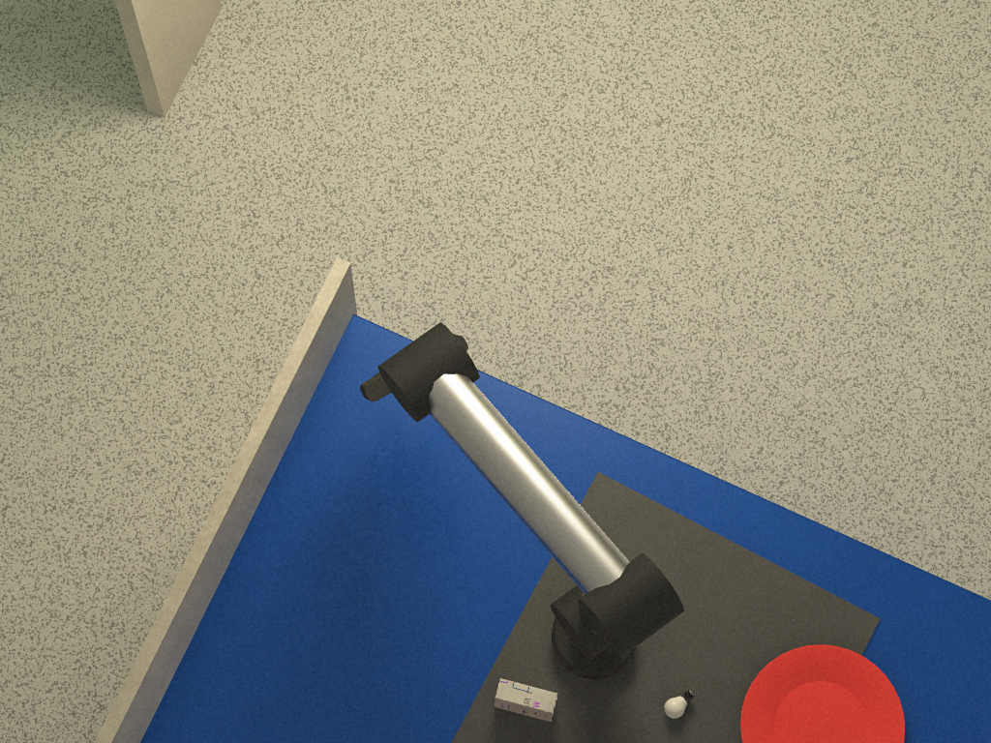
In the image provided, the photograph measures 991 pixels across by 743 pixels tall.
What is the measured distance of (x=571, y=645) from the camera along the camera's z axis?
4.100 metres

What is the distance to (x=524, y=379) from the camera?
16.094ft

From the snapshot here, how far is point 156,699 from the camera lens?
13.371ft

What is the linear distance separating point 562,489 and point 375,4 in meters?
1.543

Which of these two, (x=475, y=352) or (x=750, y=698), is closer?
(x=750, y=698)

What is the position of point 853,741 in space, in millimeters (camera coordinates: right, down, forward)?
(480, 497, 4100)

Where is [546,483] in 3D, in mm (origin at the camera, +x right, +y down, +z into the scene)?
(62, 137, 3751)

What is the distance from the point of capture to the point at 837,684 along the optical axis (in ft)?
13.518

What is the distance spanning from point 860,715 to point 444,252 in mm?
1220

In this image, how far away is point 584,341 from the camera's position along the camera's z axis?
193.81 inches

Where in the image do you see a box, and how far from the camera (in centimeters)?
(525, 699), 403.8 centimeters

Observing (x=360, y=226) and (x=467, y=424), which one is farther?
(x=360, y=226)

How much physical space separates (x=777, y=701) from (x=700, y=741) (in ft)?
0.386

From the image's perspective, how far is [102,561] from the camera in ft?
15.822

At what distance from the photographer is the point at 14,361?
490.7 cm

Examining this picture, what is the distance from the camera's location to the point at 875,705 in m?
4.108

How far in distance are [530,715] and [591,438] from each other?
39.6 centimetres
